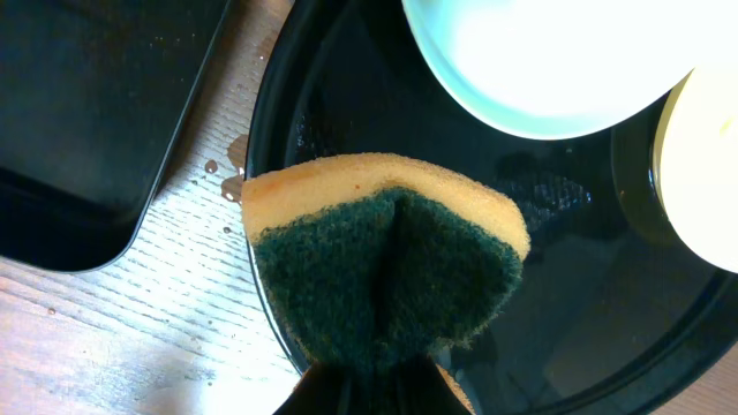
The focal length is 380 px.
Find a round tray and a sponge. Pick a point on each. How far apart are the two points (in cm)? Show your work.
Round tray: pixel (616, 324), depth ≈ 26.4 cm
Sponge: pixel (390, 242), depth ≈ 7.3 cm
Gap in the image plane ≈ 18.7 cm
Depth gap = 26.4 − 7.3 = 19.1 cm
Total distance = √(gap in the image plane² + depth gap²) = √(18.7² + 19.1²) = 26.7 cm
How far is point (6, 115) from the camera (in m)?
0.158
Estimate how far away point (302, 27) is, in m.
0.160
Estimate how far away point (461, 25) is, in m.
0.166
